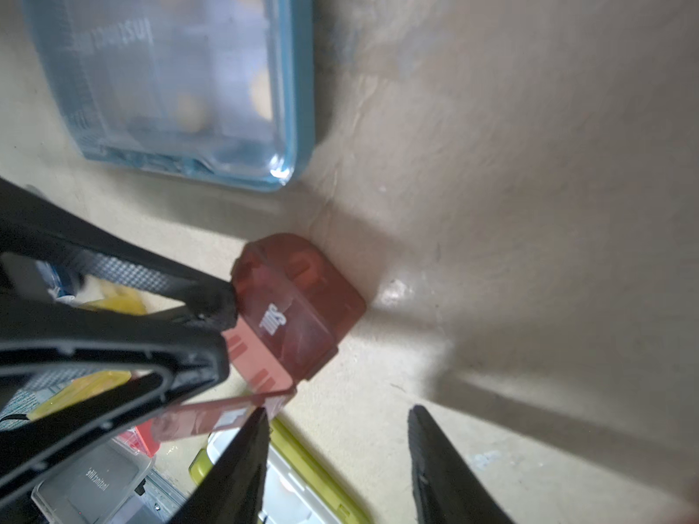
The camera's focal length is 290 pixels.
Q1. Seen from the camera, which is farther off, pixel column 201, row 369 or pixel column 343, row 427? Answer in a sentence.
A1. Seen from the camera, of pixel column 201, row 369 and pixel column 343, row 427 the further one is pixel column 343, row 427.

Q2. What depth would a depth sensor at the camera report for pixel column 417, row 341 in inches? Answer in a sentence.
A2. From the look of it, pixel column 417, row 341 is 3.9 in from the camera.

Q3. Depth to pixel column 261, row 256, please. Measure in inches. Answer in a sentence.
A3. Pixel column 261, row 256 is at a depth of 3.6 in.

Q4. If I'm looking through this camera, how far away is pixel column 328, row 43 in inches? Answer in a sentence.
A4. The camera is separated from pixel column 328, row 43 by 3.0 in.

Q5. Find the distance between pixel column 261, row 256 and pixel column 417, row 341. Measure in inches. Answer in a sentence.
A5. Pixel column 417, row 341 lies at a distance from pixel column 261, row 256 of about 2.2 in.

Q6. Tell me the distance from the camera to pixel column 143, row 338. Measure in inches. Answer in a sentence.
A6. In camera coordinates, pixel column 143, row 338 has a depth of 3.0 in.

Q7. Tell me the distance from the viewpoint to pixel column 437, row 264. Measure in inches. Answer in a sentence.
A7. The depth of pixel column 437, row 264 is 3.4 in.

